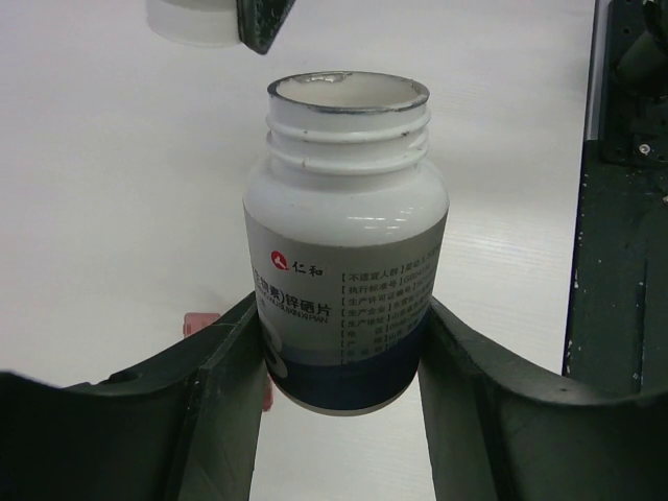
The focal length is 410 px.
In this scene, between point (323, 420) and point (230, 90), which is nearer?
point (323, 420)

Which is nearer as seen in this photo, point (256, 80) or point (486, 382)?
point (486, 382)

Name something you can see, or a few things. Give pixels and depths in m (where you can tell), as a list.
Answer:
- white pill bottle (344, 261): 0.083 m
- containers (198, 324)

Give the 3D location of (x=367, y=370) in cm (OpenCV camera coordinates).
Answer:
(0.7, 3.0, 10.3)

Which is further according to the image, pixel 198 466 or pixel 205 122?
pixel 205 122

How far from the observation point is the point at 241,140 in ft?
1.38

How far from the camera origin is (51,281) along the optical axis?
0.40 metres

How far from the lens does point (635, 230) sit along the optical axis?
1.262ft

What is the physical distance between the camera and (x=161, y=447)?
6.1 cm

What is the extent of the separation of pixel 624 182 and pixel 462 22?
9.38 inches

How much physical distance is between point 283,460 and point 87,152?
36.6 cm

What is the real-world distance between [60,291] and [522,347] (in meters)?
0.44

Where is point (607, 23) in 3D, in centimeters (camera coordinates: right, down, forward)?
(29.0, -24.6, 43.5)

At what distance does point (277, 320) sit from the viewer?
10.0 cm

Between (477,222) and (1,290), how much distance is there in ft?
1.54

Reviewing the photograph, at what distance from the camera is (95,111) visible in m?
0.43

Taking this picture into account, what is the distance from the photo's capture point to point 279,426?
361 mm

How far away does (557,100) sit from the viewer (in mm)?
420
